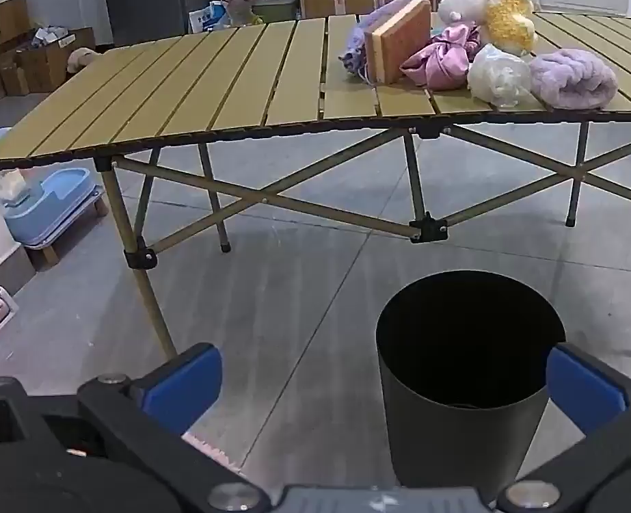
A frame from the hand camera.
the yellow-white plush toy near (498, 12) depth (from camera): 541 mm
the black round bin near (466, 375) depth estimate: 743 mm
camera distance the orange sponge near (399, 38) minus the purple fluffy cloth near (573, 77): 99 mm
distance camera to the spot at pixel (312, 321): 1001 mm
depth reading for the pink satin cloth near (440, 59): 524 mm
nearer the camera, the spot at pixel (532, 346) or the spot at pixel (446, 440): the spot at pixel (446, 440)
more distant: the folding table near (223, 87) or the spot at pixel (558, 221): the spot at pixel (558, 221)
camera depth of the spot at pixel (575, 231): 1114 mm
